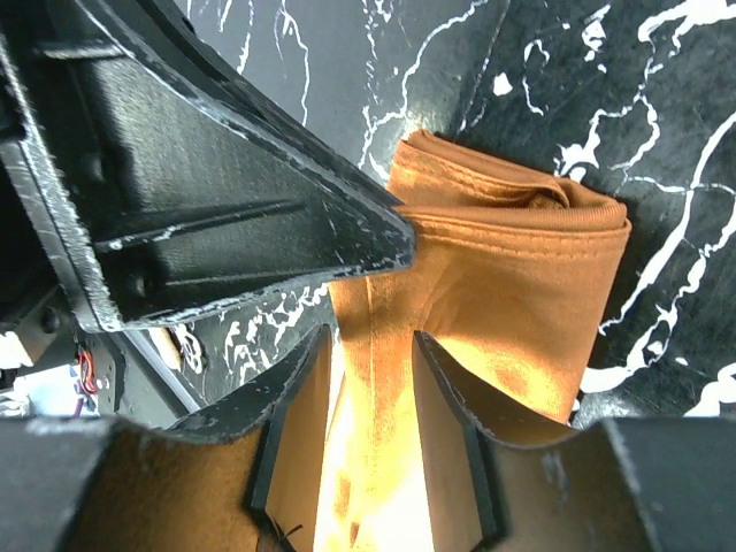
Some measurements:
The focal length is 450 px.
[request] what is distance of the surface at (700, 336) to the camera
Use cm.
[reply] Around 12.6 centimeters
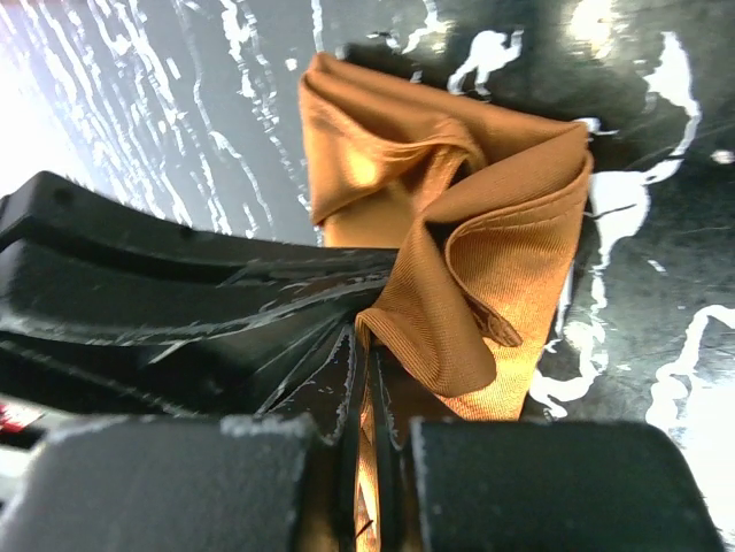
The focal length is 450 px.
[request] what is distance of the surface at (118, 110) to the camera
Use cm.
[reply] Around 32.2 centimeters
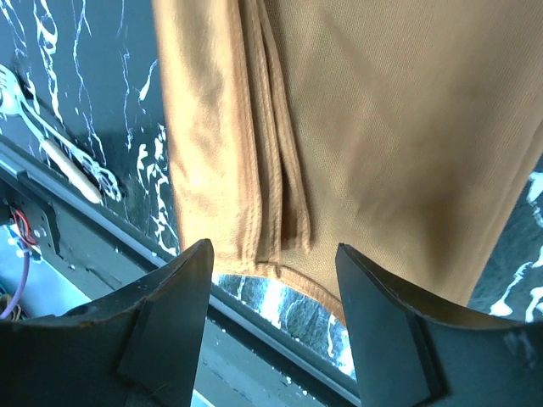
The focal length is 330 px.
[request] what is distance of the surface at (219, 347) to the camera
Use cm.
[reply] Around 28.4 centimeters
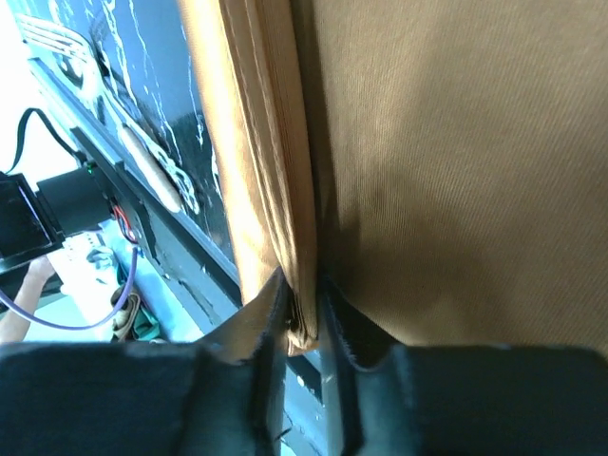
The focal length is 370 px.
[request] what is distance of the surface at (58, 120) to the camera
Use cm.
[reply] Around 56.7 centimeters
